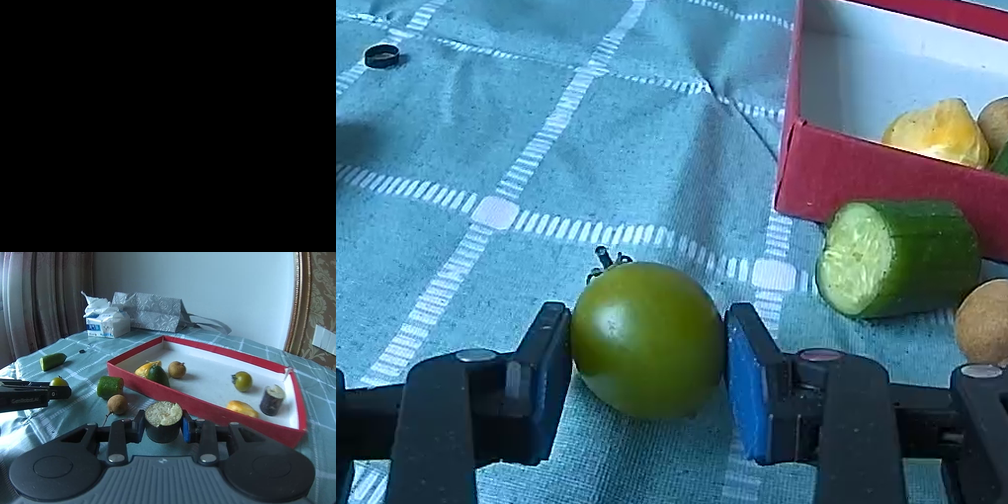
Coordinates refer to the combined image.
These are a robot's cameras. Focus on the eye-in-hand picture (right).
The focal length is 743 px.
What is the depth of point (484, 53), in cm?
32.0
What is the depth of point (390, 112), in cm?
27.2
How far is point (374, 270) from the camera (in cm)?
20.0
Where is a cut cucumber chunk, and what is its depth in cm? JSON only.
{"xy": [898, 272], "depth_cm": 19.0}
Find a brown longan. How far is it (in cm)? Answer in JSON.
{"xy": [1002, 321], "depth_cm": 18.1}
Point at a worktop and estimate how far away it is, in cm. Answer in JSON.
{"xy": [478, 118], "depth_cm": 27.7}
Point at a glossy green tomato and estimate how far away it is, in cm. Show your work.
Location: (648, 341)
Endpoints: (626, 415), (667, 266)
Span in pixels = √((667 − 626)² + (415 − 266)²) = 155 px
Actual span ≈ 3.2 cm
Distance = focal length × actual span / span in pixels = 743 × 3.2 / 155 = 15.3 cm
